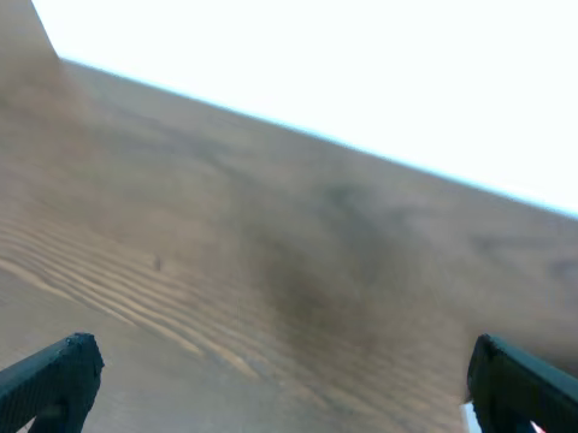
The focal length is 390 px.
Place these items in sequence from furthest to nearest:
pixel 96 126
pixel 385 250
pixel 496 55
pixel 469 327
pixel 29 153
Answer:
pixel 96 126 > pixel 29 153 > pixel 385 250 > pixel 469 327 > pixel 496 55

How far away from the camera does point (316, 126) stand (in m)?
0.573

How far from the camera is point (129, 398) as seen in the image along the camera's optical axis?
0.367 meters

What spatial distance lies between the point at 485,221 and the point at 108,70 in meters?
0.614

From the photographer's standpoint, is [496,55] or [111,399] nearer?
[111,399]

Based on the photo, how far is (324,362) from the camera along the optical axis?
1.320ft

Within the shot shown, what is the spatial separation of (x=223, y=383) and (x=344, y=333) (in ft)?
0.447

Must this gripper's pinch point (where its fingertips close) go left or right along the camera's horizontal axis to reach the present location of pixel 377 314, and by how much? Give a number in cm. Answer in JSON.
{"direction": "right", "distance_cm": 10.1}

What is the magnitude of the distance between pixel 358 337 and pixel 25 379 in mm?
384

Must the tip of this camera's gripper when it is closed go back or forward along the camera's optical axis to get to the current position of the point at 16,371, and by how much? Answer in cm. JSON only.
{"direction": "back", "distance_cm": 2.5}

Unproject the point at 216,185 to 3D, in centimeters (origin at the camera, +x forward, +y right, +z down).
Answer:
(51.6, -9.7, -4.1)

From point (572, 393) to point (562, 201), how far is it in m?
0.566

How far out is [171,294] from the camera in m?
0.428

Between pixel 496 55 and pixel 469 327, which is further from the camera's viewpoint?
pixel 469 327

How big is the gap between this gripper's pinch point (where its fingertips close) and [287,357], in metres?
0.327

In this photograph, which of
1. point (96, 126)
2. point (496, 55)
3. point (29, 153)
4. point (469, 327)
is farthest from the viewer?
point (96, 126)

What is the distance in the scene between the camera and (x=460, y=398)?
394 millimetres

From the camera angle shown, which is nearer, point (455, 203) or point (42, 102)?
point (455, 203)

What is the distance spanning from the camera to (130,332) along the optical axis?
40.2 centimetres

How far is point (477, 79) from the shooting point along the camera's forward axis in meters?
0.436

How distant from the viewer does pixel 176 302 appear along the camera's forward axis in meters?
0.423

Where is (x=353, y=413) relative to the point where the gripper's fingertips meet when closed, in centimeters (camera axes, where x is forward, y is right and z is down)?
(28.3, 6.6, 15.7)

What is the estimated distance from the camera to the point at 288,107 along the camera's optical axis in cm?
56.2

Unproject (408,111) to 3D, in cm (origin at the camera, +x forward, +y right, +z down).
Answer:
(49.8, 15.1, -13.3)

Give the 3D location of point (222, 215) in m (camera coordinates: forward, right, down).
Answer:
(0.491, -0.084, -0.001)

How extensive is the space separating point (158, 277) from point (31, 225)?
17.4cm

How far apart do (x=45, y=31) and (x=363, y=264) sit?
60.7 centimetres
